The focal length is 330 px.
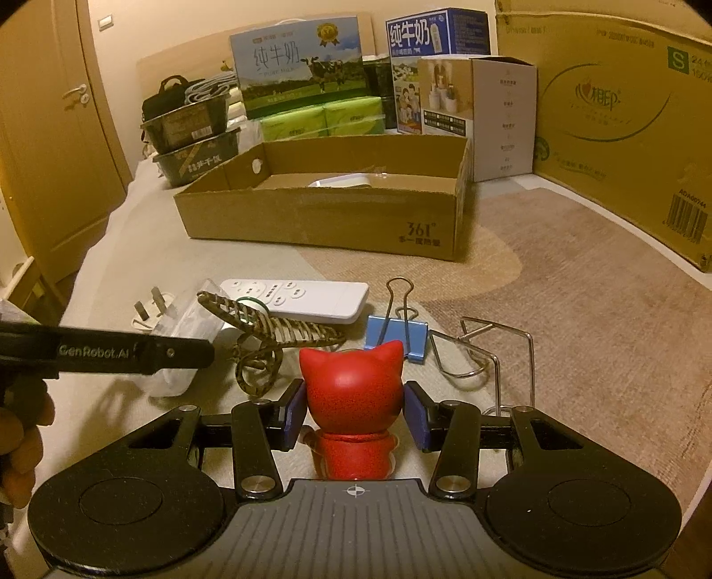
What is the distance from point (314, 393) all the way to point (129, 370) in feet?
0.281

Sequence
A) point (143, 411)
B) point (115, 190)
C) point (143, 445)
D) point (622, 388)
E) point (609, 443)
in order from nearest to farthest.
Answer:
point (143, 445) < point (609, 443) < point (622, 388) < point (143, 411) < point (115, 190)

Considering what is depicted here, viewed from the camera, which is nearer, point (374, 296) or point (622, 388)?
point (622, 388)

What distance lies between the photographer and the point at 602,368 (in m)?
0.185

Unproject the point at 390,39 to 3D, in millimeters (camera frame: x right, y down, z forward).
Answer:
(73, -577, 543)

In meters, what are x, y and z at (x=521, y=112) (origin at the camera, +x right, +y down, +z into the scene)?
(0.243, -0.287, 0.382)

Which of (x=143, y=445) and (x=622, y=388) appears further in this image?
(x=622, y=388)

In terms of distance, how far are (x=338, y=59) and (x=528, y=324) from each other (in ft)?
2.180

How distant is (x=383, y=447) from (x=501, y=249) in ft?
0.820

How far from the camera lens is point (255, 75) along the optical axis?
53.3 centimetres

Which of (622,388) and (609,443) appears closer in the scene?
(609,443)

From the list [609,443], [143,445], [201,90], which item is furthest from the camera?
[201,90]

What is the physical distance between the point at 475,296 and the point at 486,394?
0.304 feet

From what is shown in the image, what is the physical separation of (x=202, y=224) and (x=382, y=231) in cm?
23.1

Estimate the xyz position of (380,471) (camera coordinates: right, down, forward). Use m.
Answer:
(0.009, 0.062, 0.116)

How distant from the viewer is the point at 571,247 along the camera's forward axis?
293mm

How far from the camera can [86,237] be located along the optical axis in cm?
145.4

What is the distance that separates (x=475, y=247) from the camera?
12.17 inches

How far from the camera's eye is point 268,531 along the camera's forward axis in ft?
0.147

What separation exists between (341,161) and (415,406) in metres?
0.458

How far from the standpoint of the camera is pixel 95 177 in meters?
1.314

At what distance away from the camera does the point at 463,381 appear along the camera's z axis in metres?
0.200

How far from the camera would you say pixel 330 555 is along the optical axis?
4.0 centimetres
